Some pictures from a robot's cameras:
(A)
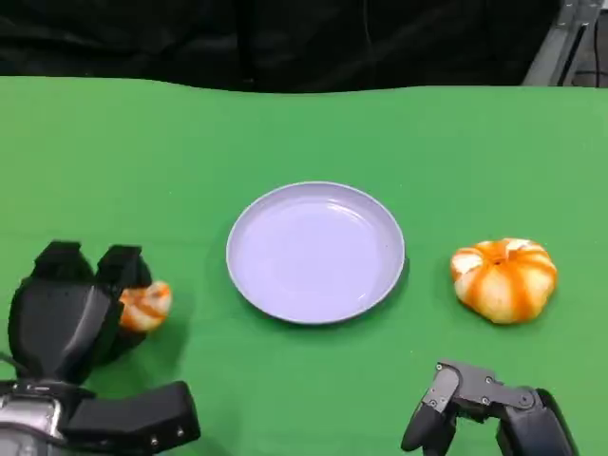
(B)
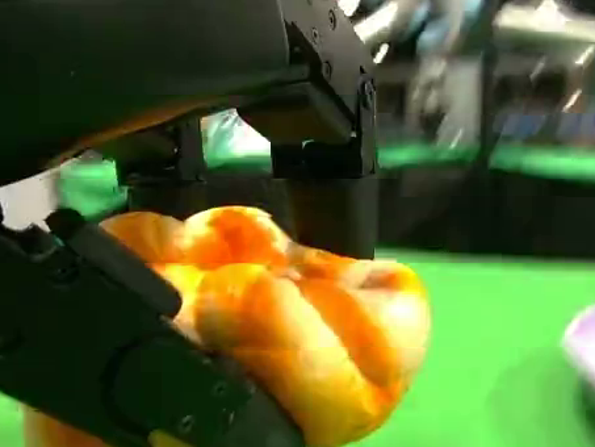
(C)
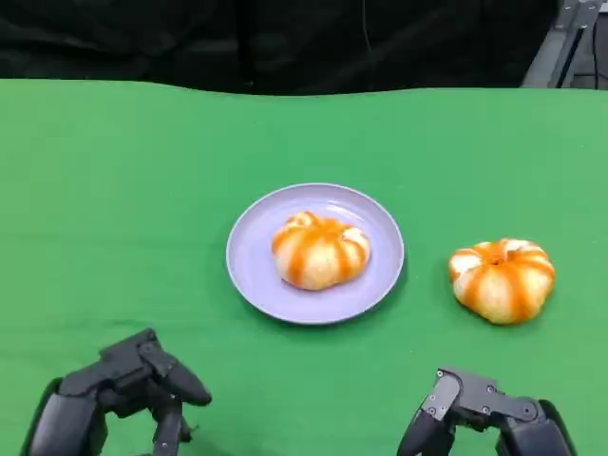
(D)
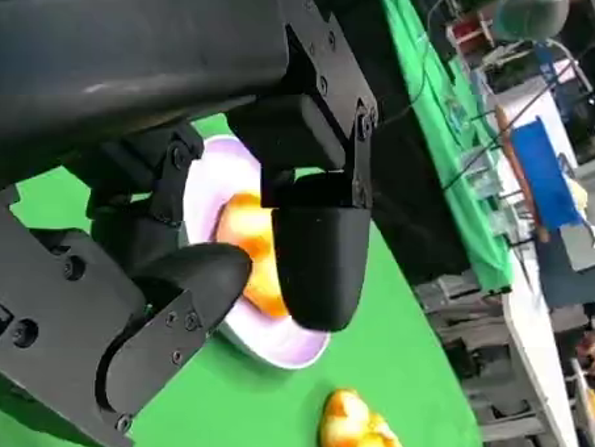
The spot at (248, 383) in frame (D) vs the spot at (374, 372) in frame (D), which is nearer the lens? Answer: The spot at (248, 383) in frame (D)
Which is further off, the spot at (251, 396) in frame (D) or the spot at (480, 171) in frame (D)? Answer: The spot at (480, 171) in frame (D)
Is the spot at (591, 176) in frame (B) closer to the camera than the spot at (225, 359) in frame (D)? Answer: No
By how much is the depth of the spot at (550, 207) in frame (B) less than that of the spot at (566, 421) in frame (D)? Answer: 65.5 cm
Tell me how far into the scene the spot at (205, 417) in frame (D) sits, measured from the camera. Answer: 32.5 cm
